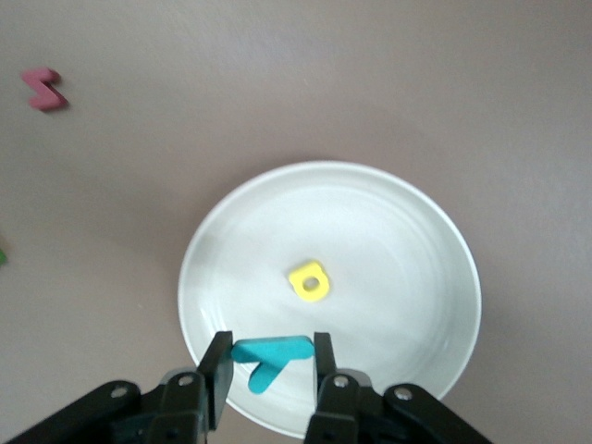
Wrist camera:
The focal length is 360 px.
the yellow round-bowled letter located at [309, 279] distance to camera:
9.9 in
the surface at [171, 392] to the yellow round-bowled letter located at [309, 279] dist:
5.9 in
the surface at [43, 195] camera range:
10.4 in
